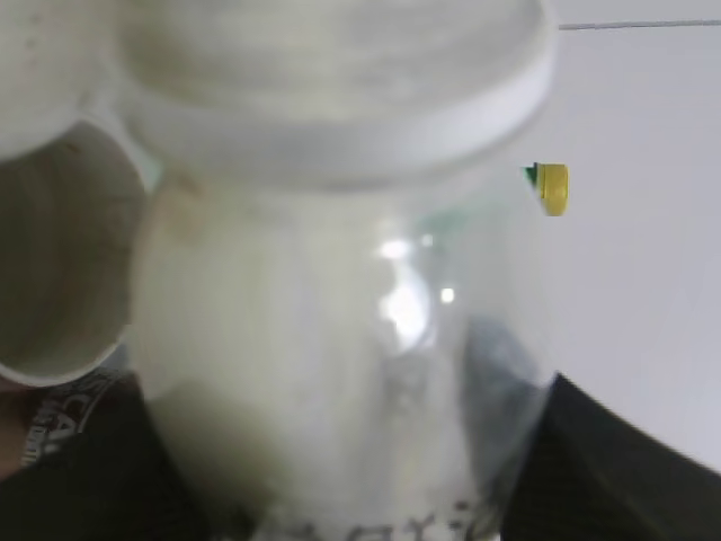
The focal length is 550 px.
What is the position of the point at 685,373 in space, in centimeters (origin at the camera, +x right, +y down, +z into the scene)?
(23.1, 8.9, 40.0)

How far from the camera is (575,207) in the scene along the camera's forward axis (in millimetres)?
415

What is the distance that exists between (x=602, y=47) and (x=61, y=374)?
0.432 metres

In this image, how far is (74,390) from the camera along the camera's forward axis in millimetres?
200

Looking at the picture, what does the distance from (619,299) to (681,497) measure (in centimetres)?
37.8

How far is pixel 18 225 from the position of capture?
191 millimetres

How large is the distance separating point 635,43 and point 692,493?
451mm

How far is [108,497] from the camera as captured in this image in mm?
65

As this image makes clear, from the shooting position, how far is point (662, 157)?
424 millimetres

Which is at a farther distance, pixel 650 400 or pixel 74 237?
pixel 650 400

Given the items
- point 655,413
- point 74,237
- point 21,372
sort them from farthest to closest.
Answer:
point 655,413
point 74,237
point 21,372

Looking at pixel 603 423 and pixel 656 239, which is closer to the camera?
pixel 603 423

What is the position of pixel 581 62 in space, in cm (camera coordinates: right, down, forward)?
(16.9, -14.5, 43.0)

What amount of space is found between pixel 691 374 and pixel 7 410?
41.5 centimetres

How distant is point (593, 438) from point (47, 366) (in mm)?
143

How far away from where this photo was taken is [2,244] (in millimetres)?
190

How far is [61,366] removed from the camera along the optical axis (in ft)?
0.514

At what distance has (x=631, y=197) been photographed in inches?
16.50

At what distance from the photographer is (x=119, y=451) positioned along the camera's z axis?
0.074 m

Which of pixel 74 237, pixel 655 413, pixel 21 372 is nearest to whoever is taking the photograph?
pixel 21 372

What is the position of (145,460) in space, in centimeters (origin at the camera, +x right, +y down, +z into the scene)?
(-2.8, 2.8, 7.3)

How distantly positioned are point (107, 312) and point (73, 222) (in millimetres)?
36

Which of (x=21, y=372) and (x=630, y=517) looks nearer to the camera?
(x=630, y=517)
